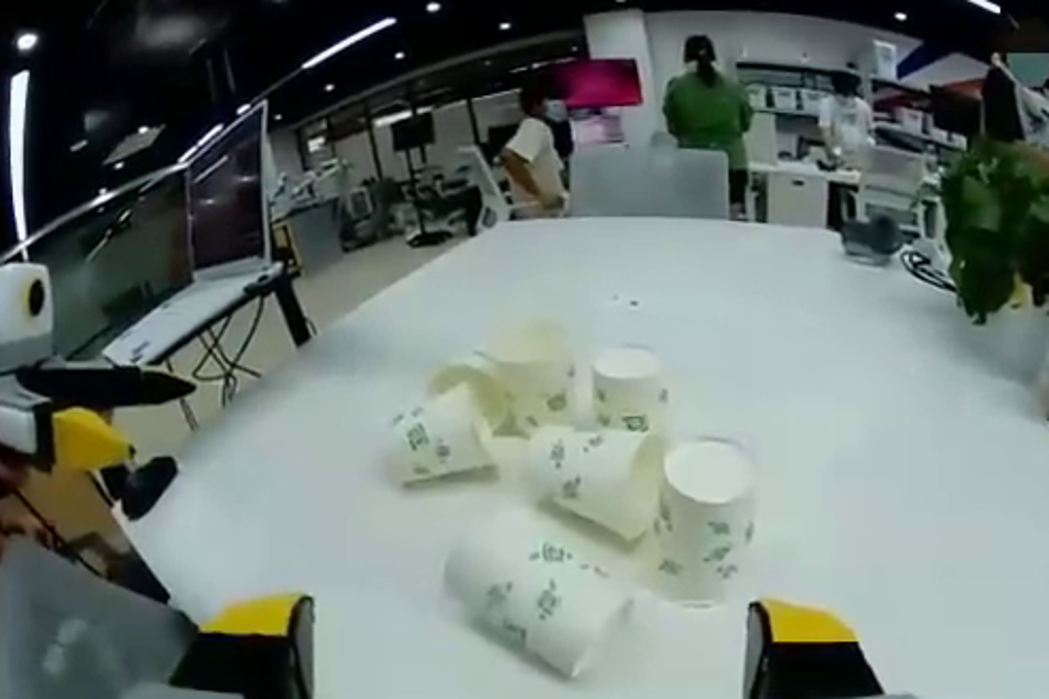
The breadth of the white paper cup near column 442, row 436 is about 0.08 m.
